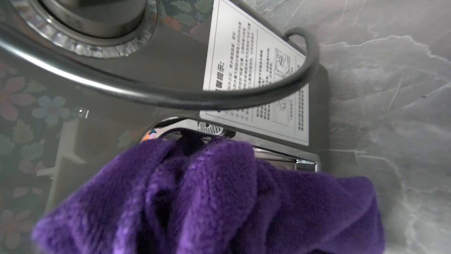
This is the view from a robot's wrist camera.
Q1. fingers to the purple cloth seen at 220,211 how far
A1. 51 mm

